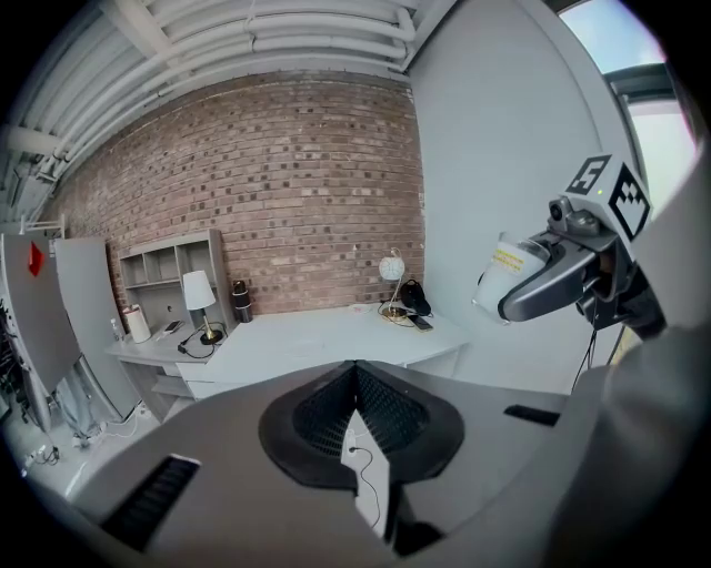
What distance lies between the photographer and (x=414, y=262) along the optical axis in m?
1.198

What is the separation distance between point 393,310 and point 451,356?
0.425 metres

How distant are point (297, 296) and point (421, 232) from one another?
985 mm

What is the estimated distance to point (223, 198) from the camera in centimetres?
80.9

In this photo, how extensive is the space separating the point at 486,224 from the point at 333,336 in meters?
0.926

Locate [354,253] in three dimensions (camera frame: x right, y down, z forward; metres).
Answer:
(-0.007, -0.195, 1.080)

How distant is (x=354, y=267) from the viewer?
3.617ft

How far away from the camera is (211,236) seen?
753mm

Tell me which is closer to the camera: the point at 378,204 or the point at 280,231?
the point at 280,231

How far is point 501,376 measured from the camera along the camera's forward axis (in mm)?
604

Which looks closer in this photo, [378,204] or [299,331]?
[299,331]

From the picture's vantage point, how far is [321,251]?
1.029 meters

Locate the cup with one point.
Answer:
(506, 277)

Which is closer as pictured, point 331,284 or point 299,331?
point 299,331

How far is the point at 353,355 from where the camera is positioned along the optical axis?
0.651 m

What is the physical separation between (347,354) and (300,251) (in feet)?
2.205

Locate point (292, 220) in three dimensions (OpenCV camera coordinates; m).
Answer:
(-0.382, -0.383, 0.944)

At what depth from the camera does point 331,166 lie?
3.017 feet
